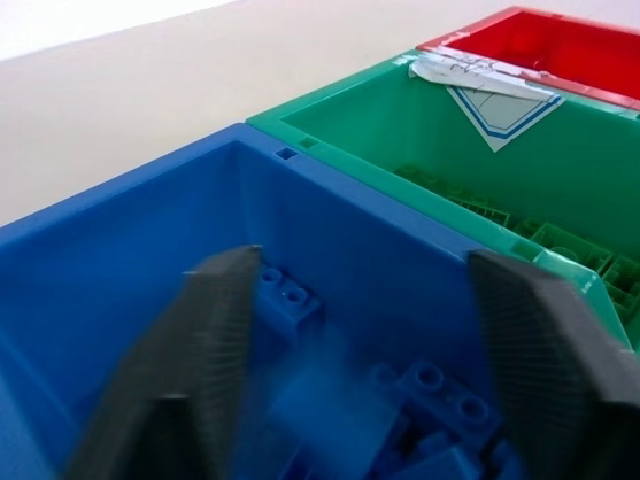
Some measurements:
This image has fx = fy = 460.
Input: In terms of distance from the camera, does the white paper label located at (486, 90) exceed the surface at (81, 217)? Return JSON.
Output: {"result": true}
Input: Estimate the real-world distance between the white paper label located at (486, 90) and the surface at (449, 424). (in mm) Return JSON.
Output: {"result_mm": 174}
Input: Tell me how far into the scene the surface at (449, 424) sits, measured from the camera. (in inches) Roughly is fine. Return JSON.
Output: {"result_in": 6}
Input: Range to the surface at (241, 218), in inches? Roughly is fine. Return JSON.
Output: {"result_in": 8}
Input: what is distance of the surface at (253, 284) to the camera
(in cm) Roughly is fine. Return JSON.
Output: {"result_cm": 10}
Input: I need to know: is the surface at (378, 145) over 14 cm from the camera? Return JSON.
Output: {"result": true}
